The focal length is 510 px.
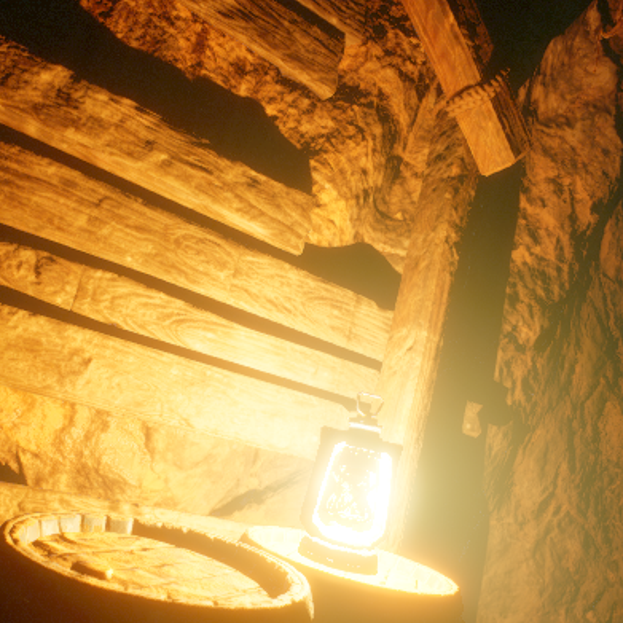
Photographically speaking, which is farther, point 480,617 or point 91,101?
point 480,617

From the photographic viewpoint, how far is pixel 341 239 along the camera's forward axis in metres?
2.42

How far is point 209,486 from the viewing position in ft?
7.77

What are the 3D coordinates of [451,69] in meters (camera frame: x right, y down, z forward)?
(0.55, -0.94, 2.18)

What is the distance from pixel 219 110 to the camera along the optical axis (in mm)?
2185

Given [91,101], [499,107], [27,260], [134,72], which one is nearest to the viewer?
[27,260]

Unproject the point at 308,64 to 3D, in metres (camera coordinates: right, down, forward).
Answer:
(-0.02, -1.00, 2.23)

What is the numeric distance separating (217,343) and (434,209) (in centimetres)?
108

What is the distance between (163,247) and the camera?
1815 mm

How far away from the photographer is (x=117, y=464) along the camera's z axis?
203 cm

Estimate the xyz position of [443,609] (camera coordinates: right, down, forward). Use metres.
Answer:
(0.31, 0.70, 1.14)

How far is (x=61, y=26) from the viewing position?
1903 mm

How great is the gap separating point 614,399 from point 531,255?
1.46 meters

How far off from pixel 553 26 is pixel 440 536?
9.07ft

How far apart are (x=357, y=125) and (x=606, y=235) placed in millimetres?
2277

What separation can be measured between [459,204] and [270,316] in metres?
0.93

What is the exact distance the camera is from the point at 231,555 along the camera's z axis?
1155 millimetres

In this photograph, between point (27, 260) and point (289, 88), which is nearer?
point (27, 260)

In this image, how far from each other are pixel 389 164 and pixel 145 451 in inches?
67.9

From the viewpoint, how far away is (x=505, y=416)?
3056mm

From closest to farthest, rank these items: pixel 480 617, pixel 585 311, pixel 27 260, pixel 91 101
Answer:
pixel 27 260
pixel 91 101
pixel 480 617
pixel 585 311

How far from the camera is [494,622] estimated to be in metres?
3.29

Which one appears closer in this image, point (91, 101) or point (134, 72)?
point (91, 101)
